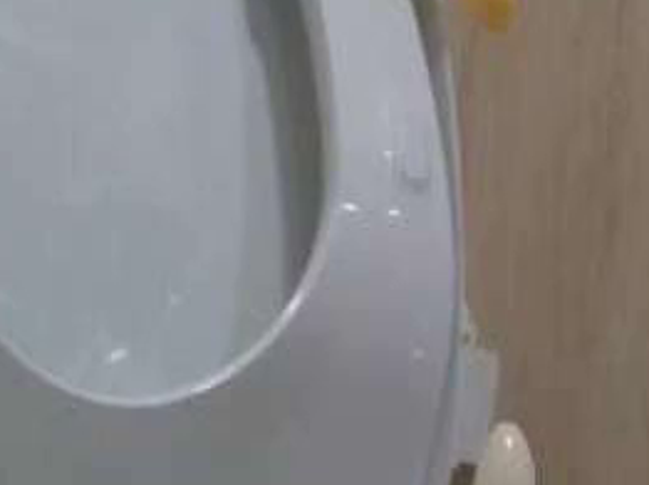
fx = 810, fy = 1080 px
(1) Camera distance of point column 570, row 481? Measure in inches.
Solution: 27.9
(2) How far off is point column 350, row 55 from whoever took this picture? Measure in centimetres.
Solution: 44.8
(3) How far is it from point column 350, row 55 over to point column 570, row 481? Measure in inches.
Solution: 16.3
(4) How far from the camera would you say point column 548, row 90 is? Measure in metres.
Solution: 0.831
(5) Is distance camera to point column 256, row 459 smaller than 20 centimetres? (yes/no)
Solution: No.
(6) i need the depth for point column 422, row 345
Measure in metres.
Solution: 0.439
